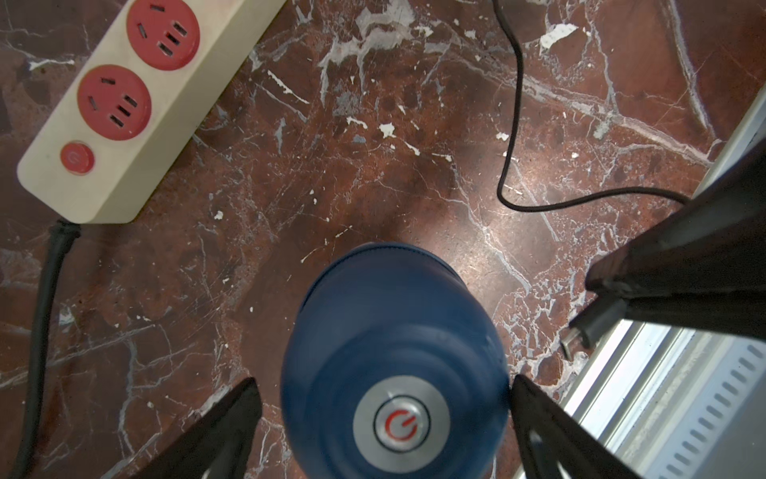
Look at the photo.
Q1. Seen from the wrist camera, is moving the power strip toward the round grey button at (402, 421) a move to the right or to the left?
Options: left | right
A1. right

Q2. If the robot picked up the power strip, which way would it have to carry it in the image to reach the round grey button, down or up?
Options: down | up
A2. down

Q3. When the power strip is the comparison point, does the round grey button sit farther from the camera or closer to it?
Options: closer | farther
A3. closer

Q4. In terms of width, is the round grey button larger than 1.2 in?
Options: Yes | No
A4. No

